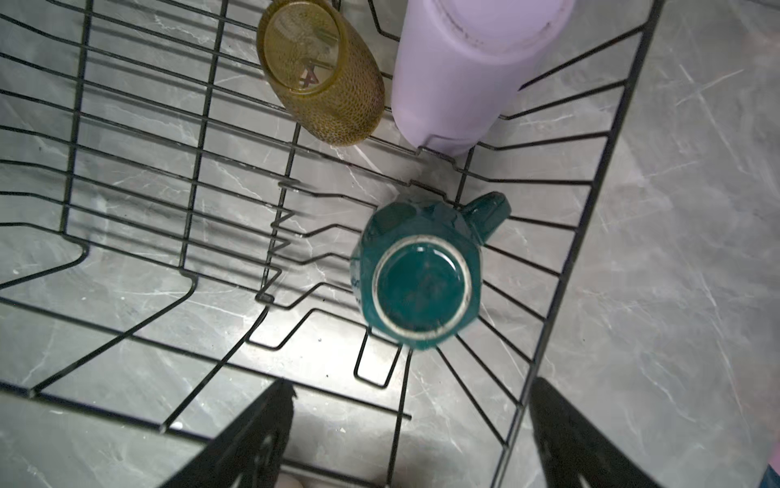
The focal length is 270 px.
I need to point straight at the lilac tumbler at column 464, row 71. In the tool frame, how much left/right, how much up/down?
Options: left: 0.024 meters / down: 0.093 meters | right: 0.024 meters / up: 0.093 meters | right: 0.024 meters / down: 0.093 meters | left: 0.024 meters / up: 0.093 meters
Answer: right: 0.024 meters / up: 0.093 meters
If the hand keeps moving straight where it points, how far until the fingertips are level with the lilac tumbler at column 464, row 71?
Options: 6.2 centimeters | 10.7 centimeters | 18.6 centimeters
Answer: 6.2 centimeters
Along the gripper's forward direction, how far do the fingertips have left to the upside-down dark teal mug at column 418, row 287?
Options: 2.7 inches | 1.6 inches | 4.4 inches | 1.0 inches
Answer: 1.6 inches
